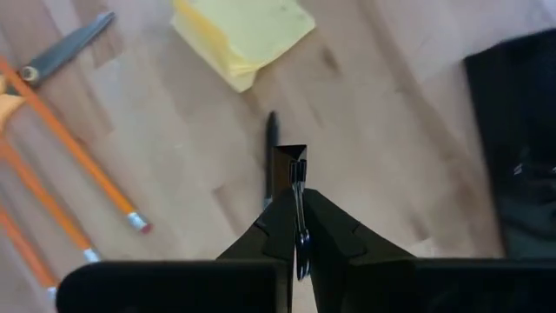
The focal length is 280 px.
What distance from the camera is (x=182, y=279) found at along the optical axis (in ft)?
0.11

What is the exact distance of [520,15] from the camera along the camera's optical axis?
7.88 inches

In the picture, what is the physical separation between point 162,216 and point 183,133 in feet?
0.23

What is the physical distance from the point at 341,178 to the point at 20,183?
0.26 meters

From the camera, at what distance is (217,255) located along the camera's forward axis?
0.739 feet

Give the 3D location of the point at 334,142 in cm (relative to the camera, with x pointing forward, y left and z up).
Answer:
(21.4, -4.4, 0.9)

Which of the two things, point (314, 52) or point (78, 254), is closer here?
point (314, 52)

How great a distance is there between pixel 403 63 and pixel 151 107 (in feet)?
0.64

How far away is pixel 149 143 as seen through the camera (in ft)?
0.73

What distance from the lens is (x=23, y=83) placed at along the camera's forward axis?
8.54 inches

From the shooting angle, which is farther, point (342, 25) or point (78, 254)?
point (78, 254)

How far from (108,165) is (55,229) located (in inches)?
2.85

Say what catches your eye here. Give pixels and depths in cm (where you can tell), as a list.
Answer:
- black pen [271,131]: 21.0 cm
- tiny dark clip [292,163]

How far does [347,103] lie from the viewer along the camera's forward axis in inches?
8.32

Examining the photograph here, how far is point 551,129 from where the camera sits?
0.20 meters

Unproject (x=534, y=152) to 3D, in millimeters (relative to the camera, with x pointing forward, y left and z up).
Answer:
(197, -181, 1)

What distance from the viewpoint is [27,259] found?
229 mm
